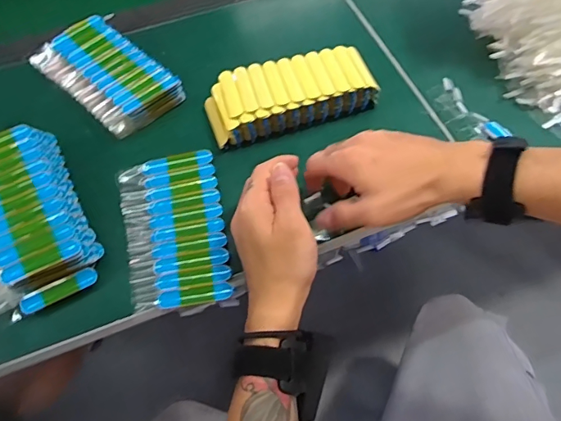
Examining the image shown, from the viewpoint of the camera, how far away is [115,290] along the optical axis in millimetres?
395

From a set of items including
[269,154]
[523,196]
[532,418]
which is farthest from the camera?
[532,418]

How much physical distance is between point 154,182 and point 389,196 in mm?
227

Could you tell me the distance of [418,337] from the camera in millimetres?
687

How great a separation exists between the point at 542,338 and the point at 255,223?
1.123m

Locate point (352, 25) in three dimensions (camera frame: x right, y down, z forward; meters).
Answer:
(0.088, -0.225, 0.561)

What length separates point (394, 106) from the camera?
498mm

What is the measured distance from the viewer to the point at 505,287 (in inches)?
47.08

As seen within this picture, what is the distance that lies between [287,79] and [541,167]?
25.1 cm

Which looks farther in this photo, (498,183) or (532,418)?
(532,418)

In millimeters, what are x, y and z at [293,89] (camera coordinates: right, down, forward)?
(13, -120, 457)

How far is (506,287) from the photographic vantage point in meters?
1.196

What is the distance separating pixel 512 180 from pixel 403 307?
944 millimetres

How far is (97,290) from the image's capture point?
1.299 ft

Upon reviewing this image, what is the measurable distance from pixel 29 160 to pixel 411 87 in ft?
1.293

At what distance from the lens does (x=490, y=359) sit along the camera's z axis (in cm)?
61.9

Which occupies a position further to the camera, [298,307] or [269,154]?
[269,154]

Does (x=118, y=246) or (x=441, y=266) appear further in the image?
(x=441, y=266)

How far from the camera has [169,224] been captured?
1.388 ft

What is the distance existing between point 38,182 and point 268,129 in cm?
21.8

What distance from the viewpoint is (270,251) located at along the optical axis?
34.2 centimetres

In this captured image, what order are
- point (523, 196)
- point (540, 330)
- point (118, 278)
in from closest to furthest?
point (523, 196) → point (118, 278) → point (540, 330)

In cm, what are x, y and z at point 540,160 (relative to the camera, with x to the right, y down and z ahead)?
(17.6, -3.4, 31.1)
